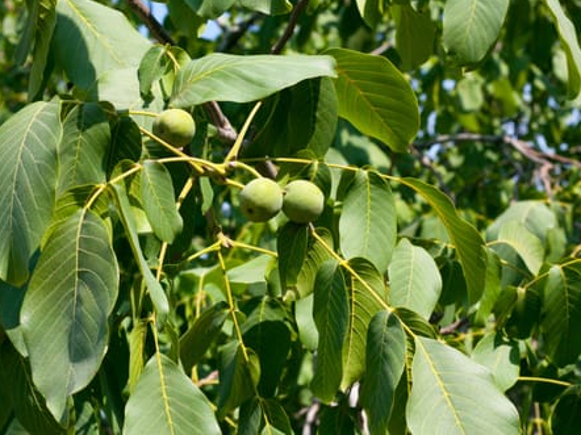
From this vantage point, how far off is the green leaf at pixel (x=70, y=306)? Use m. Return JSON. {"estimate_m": 1.07}
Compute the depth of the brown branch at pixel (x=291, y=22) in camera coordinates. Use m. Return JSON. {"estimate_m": 1.53}
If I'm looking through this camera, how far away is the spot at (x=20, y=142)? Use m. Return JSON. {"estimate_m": 1.12}
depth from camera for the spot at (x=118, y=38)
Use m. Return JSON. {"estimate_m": 1.34}
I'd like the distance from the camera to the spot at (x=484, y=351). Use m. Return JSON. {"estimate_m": 1.44}
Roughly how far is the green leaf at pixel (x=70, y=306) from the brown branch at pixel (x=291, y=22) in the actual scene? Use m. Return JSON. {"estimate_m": 0.58}
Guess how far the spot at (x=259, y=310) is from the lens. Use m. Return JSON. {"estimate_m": 1.44}
